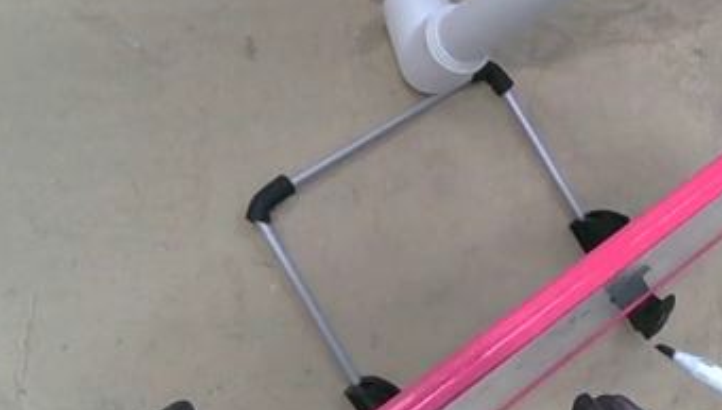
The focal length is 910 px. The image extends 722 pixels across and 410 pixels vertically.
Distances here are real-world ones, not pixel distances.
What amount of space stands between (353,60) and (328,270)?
0.105m

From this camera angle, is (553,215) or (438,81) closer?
(438,81)

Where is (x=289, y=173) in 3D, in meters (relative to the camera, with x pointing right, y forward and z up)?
(-0.032, 0.439, 0.014)

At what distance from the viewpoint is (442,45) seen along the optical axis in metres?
0.421

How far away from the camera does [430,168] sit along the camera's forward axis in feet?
1.516

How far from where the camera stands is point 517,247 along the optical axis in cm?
47.0

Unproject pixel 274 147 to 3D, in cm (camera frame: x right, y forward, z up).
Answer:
(-3.9, 43.9, 2.6)

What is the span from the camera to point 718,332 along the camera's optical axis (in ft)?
1.643

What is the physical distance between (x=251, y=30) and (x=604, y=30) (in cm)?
19.9

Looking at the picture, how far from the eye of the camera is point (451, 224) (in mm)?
460

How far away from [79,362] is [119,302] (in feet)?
0.098

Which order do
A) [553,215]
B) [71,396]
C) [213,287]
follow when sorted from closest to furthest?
[71,396]
[213,287]
[553,215]

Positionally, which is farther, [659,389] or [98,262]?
[659,389]

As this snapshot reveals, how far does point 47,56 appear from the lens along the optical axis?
1.360 feet

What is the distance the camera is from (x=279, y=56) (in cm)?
44.7

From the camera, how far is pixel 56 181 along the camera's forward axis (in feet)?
1.335

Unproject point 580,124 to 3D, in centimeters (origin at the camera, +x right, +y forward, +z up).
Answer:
(12.1, 49.4, 4.4)

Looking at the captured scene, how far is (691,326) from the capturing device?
496 mm

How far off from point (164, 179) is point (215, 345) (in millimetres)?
78

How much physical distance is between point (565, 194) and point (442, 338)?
10.5cm

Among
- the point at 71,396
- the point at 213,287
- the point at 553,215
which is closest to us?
the point at 71,396

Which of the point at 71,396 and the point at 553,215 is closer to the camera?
the point at 71,396

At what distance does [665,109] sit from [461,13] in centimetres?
17.5
